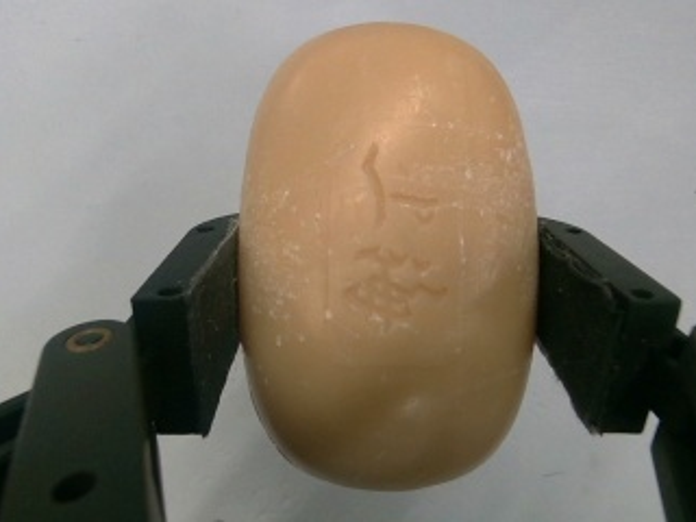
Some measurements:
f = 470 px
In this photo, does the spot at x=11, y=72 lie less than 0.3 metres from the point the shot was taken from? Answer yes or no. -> Yes
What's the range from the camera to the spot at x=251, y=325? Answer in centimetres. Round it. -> 9 centimetres
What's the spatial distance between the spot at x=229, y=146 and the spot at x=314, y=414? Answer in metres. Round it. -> 0.13 metres
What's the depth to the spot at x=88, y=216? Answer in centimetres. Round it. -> 18 centimetres
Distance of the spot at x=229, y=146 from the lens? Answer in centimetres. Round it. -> 18 centimetres
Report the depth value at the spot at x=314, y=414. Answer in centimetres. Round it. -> 8 centimetres
